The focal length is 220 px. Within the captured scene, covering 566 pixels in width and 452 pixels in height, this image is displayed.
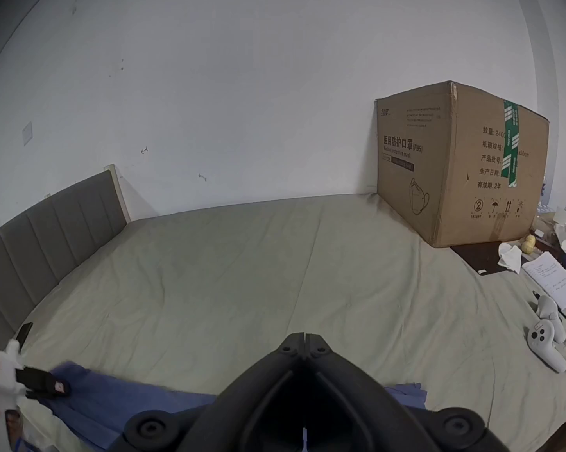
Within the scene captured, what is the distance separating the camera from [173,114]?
1001mm

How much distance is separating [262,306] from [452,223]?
587 mm

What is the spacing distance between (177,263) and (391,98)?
103.1cm

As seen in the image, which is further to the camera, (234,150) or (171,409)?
(234,150)

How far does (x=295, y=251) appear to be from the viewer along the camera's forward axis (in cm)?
64.2

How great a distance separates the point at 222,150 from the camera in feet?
3.54

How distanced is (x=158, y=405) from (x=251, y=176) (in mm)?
1043

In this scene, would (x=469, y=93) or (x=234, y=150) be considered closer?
(x=469, y=93)

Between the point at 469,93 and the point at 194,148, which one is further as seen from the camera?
the point at 194,148

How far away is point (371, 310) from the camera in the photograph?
0.40 meters

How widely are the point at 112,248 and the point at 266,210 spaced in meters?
0.77

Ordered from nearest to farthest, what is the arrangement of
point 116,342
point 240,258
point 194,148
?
point 116,342 < point 240,258 < point 194,148

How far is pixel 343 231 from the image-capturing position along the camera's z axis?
28.70 inches

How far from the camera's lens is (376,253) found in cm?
58.3

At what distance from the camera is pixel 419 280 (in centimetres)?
45.5

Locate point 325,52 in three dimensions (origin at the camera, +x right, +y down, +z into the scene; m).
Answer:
(0.183, -0.843, 0.854)

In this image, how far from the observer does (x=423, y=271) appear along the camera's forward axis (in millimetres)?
481

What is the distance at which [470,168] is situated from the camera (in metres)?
0.46

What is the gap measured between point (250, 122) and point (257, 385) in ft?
3.69

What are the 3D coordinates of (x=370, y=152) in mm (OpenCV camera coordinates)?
(444, -387, 1056)

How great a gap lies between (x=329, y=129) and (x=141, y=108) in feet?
3.36

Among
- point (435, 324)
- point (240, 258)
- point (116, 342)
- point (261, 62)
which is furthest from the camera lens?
point (261, 62)

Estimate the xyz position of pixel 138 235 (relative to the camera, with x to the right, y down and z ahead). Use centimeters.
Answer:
(-70.6, 3.6, 95.0)
